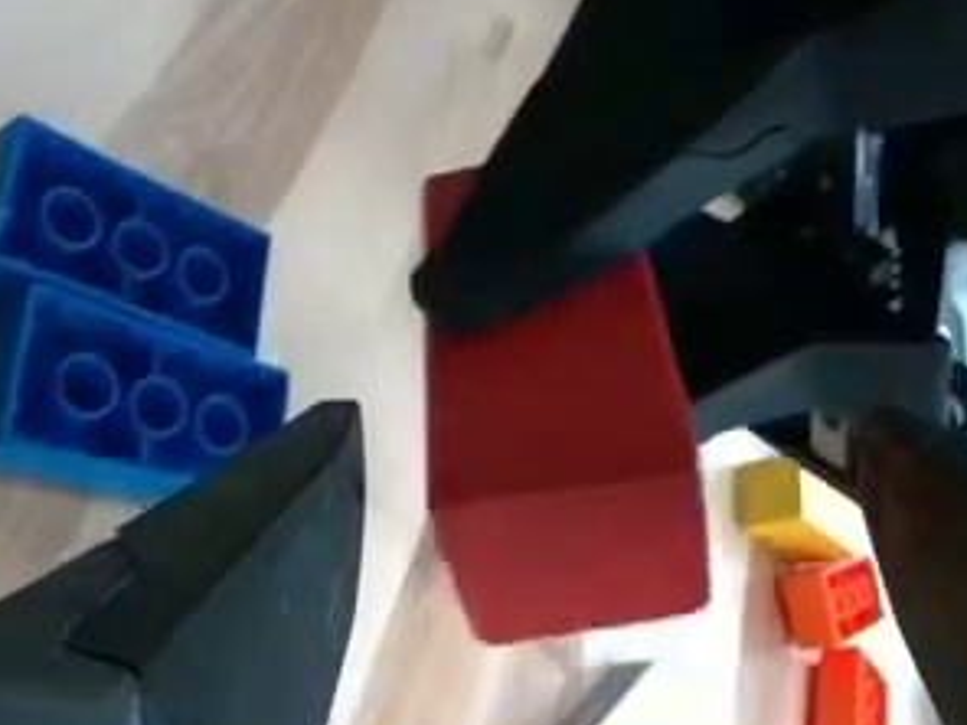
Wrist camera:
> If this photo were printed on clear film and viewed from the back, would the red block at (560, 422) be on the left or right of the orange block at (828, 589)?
right
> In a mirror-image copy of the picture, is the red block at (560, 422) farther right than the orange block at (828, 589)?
yes
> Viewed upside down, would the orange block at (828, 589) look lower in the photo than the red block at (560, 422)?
no
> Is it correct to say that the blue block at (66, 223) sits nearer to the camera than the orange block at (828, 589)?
yes
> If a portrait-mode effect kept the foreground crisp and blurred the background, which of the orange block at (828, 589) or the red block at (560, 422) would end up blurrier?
the orange block
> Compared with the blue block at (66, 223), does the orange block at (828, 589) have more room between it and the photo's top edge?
yes
